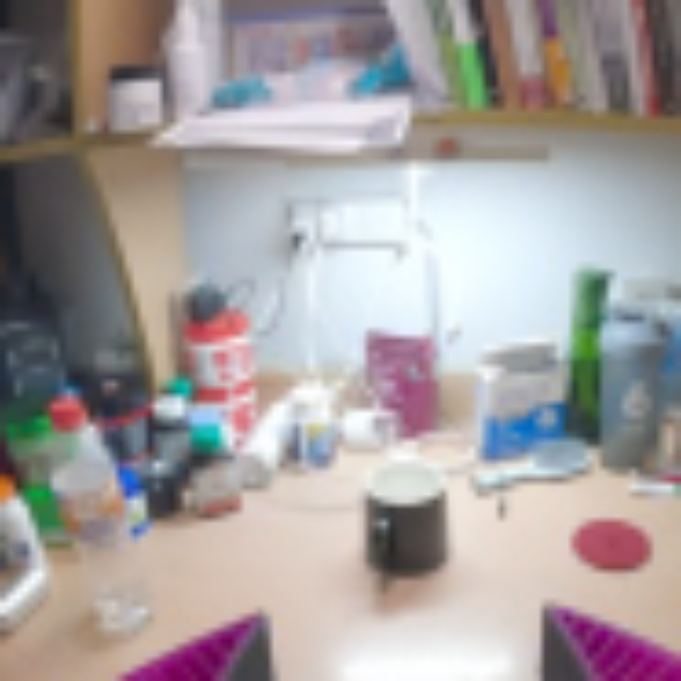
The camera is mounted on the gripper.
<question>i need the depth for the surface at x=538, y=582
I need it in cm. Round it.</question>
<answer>~63 cm.</answer>
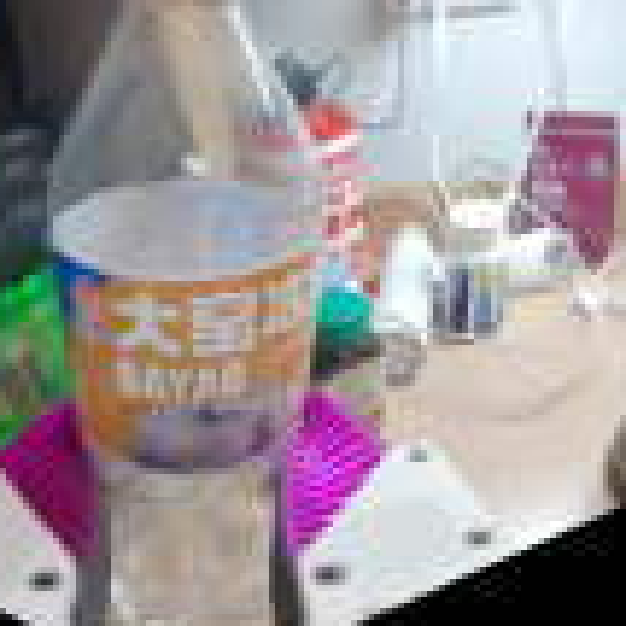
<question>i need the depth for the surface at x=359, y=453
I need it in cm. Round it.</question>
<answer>~11 cm.</answer>
